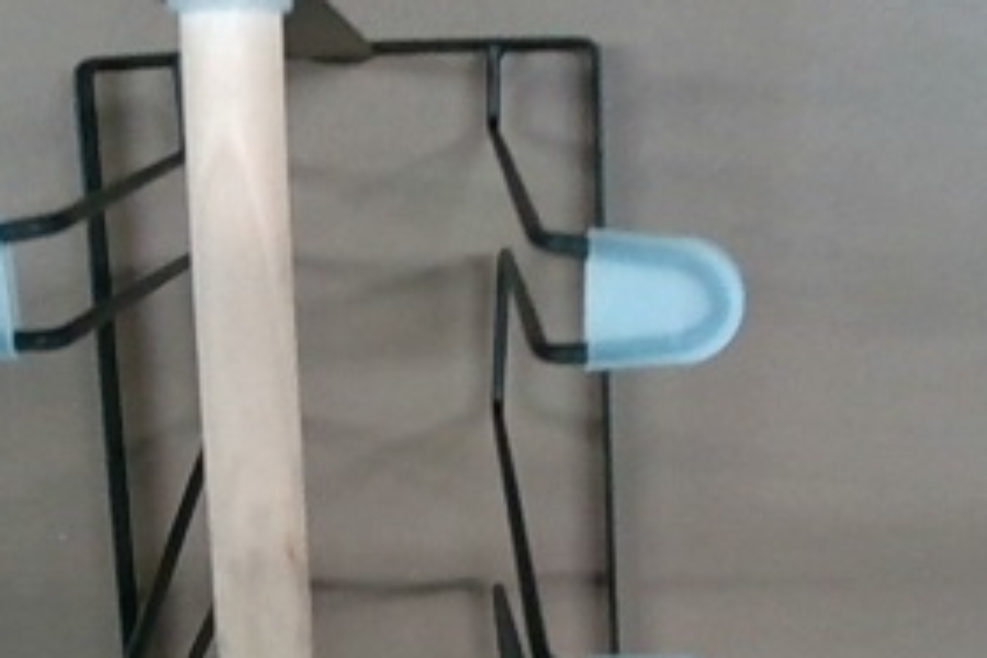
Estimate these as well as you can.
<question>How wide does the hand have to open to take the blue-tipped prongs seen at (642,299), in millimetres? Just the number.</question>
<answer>25</answer>
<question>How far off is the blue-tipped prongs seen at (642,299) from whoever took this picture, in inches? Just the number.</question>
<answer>8.1</answer>
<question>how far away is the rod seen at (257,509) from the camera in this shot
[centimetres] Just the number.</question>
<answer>17.9</answer>
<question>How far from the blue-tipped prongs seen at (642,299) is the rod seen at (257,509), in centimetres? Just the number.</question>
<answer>6.6</answer>
